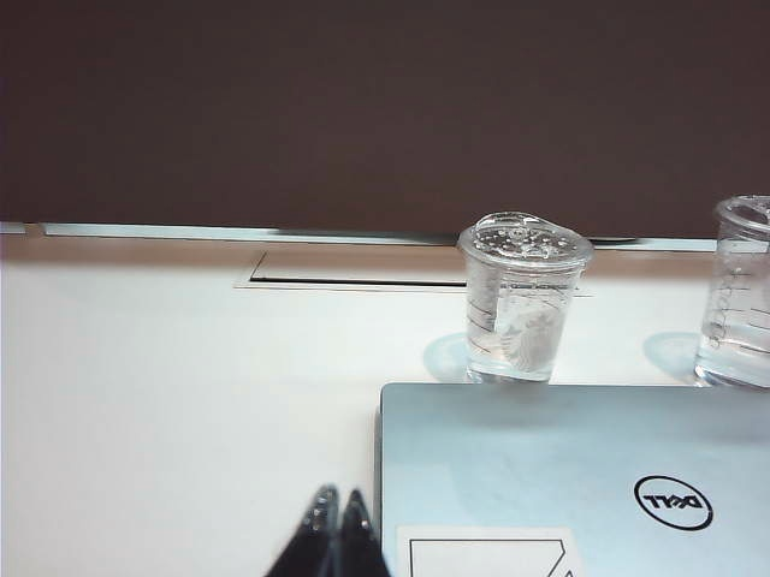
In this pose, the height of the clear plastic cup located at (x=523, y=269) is 0.127 metres.
